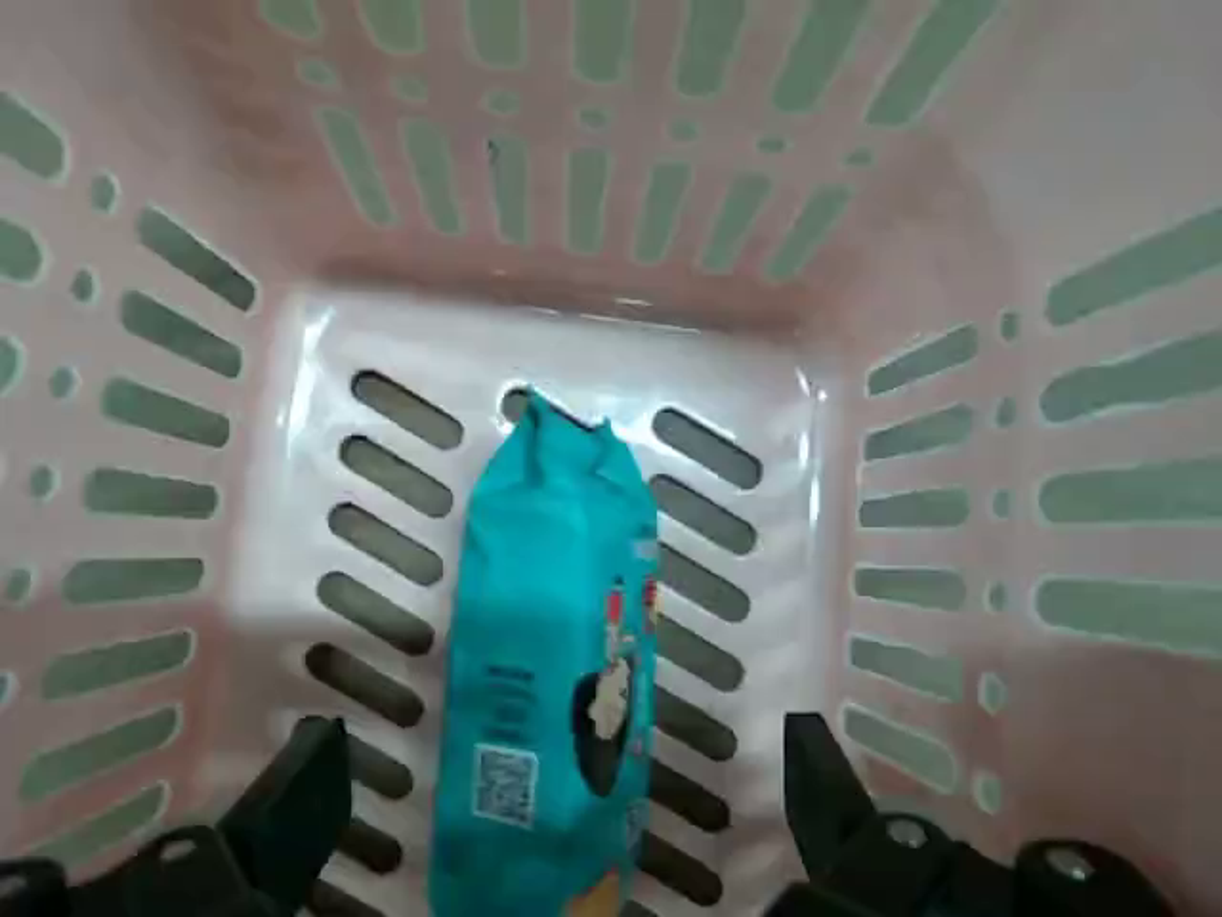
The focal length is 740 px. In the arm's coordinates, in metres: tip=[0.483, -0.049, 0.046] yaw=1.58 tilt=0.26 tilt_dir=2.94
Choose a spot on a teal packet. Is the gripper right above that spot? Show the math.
Teal packet: pixel (545, 671)
Going straight down, the gripper lands at: (573, 720)
Error right in the image ~ -0.005 m
Error up in the image ~ 0.012 m
Image right, in the arm's axes = (cos(yaw), sin(yaw)) = (cos(1.58), sin(1.58)) = (-0.009, 1.000)
Image up, in the arm's axes = (-sin(yaw), cos(yaw)) = (-1.000, -0.009)
Move = error right * image right + error up * image up = -0.005 * (-0.009, 1.000) + 0.012 * (-1.000, -0.009) = (-0.012, -0.005) m
New position = tip + move = (0.483, -0.049) + (-0.012, -0.005) = (0.471, -0.054) m
Length of the move = sqrt((-0.012)**2 + (-0.005)**2) = 0.013 m
Lined up (within 0.02 m)? 0.013 < 0.02, so yes
